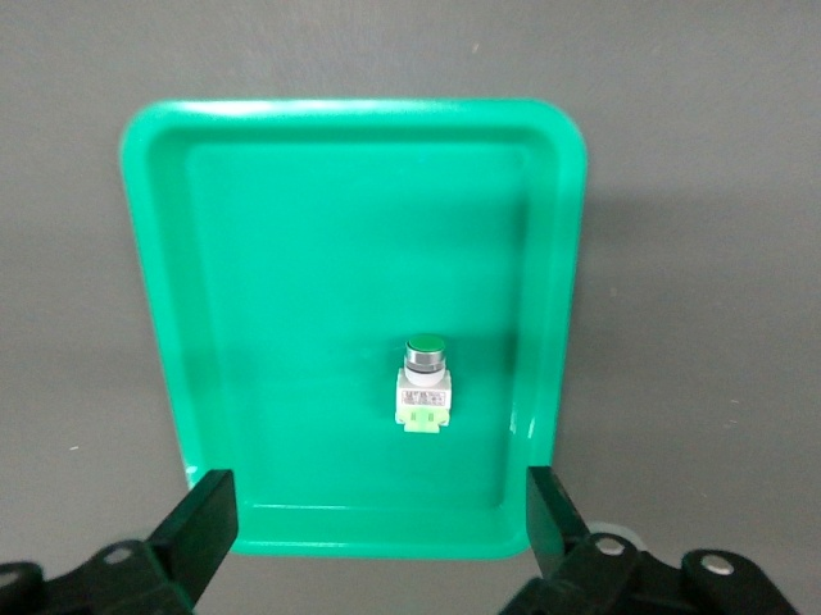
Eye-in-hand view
- How much should the hand move in the plane at right angles to the fingers to point right at the green tray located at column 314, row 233?
- Left: 0.054 m, up: 0.099 m
- how far forward must the claw go to be level with the green tray
- Approx. 0.165 m
